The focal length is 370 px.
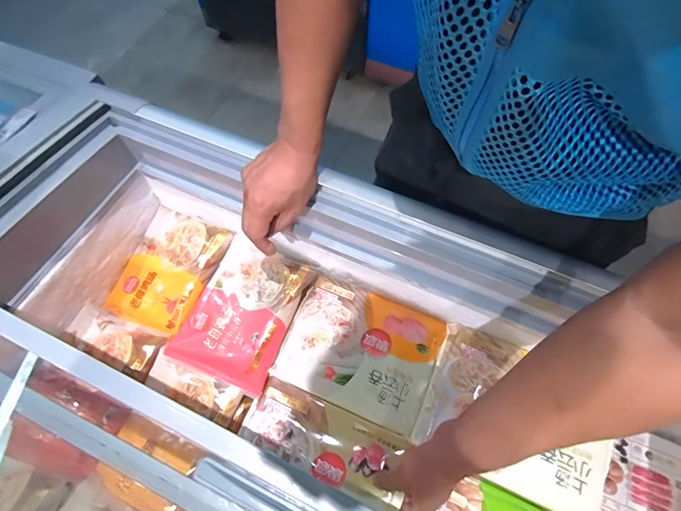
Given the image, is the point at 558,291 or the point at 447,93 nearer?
the point at 447,93

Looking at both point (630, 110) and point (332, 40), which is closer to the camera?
point (630, 110)

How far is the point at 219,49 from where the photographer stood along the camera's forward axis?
1.804 meters

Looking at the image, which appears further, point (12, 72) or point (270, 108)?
point (270, 108)

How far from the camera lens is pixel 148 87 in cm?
162.6

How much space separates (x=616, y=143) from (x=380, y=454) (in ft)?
1.512

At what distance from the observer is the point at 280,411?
56.0 cm

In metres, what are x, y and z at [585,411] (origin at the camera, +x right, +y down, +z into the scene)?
(0.184, 0.117, 0.280)

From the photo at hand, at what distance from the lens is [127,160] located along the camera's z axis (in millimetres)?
658

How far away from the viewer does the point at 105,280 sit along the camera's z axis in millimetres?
638

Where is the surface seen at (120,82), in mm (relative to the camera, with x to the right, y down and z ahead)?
(-967, -762, 1638)

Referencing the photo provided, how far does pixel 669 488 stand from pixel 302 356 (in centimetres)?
59.6

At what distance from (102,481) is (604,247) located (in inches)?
28.87

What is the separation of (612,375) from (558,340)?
0.189ft

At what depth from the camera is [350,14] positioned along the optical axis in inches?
13.90

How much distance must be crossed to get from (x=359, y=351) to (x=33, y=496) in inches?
18.59

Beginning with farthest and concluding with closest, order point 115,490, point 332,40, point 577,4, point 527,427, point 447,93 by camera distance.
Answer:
point 115,490
point 332,40
point 527,427
point 447,93
point 577,4

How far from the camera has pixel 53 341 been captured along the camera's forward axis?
1.228 feet

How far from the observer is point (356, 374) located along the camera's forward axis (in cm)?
57.0

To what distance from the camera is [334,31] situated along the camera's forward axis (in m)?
0.352

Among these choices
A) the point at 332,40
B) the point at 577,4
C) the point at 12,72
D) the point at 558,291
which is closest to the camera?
the point at 577,4

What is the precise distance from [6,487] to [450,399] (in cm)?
61.9

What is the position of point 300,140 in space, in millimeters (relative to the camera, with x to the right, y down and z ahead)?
(-47, -134, 437)
